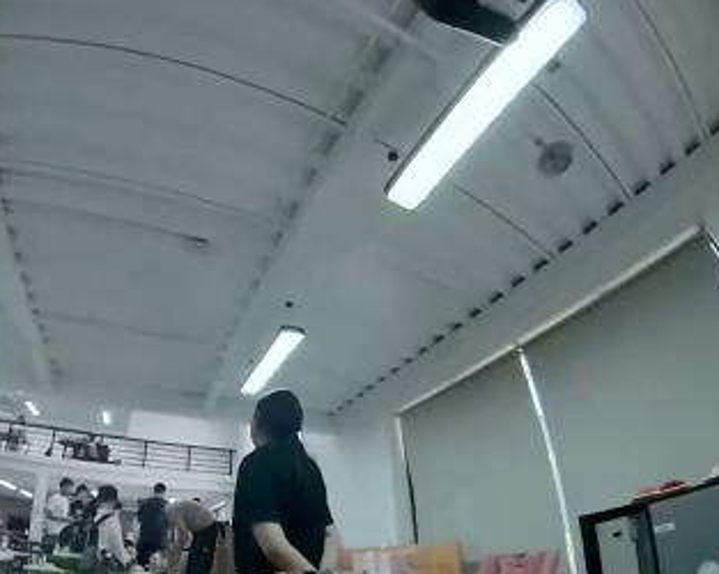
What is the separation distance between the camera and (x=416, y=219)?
2391 millimetres

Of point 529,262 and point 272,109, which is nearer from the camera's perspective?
point 272,109

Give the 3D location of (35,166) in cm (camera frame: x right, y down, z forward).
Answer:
(-177.0, -84.9, 156.3)

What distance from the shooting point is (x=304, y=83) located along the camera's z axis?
5.507ft

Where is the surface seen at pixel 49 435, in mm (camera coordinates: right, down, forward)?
(-4826, 1968, 3774)

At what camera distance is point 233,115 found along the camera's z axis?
5.657 ft

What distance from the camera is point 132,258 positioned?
87.71 inches

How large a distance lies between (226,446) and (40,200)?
4.292 metres

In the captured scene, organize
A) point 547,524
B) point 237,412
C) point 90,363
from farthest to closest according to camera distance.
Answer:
point 237,412
point 90,363
point 547,524

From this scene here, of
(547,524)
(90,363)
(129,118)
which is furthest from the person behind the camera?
(90,363)

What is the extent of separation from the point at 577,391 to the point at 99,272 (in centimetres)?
381.6

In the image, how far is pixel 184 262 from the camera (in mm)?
2363

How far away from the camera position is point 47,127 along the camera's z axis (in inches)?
57.11

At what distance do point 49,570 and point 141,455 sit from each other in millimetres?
2707

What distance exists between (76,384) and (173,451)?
1938 millimetres

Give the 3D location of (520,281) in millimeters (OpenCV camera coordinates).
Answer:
(1375, -97, 3000)

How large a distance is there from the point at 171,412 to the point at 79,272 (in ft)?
7.155

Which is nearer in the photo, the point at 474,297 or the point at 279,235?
the point at 279,235

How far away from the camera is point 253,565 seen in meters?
0.755

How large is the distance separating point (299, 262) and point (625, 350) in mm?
2518

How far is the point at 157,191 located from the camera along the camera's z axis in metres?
1.915

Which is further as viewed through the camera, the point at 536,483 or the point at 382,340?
the point at 382,340

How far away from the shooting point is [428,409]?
12.082 ft
